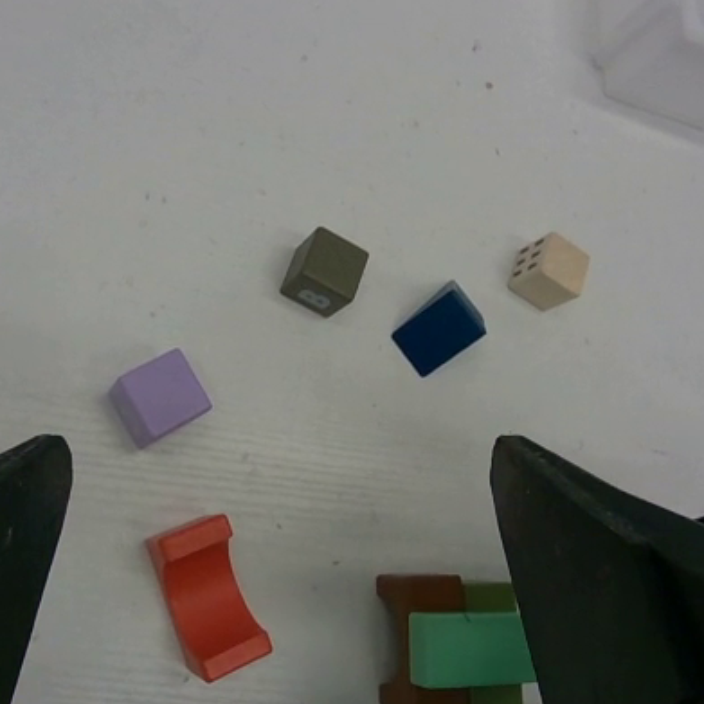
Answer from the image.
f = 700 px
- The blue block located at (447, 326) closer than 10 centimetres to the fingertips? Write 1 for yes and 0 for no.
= 0
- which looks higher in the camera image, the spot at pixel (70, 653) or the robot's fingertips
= the robot's fingertips
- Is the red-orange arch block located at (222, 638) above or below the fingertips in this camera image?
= below
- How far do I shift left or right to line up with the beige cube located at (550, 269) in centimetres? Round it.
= 14 right
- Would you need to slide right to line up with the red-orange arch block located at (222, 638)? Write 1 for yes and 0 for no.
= 0
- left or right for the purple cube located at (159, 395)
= left
